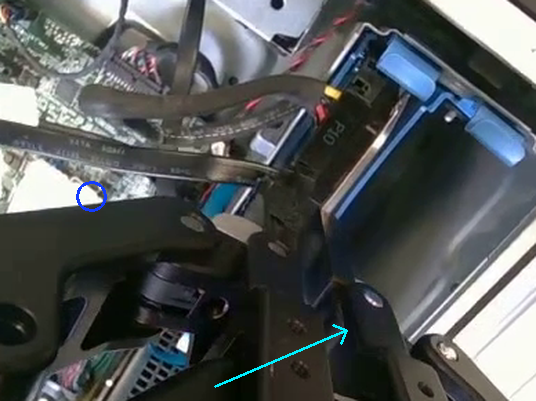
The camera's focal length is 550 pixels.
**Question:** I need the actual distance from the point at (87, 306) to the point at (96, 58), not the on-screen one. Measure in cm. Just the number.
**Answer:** 23.0

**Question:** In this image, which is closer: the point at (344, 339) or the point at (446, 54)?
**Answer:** point at (344, 339)

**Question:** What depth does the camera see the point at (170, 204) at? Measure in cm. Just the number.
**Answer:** 11.2

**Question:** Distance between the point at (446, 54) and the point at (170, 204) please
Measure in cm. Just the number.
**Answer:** 8.6

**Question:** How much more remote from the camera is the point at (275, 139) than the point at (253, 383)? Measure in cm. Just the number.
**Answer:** 13.3

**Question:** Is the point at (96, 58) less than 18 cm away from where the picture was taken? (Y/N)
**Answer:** N.

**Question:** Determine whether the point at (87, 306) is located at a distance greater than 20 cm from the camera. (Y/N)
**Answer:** N.

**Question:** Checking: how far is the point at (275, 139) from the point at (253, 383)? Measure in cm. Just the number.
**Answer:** 14.2

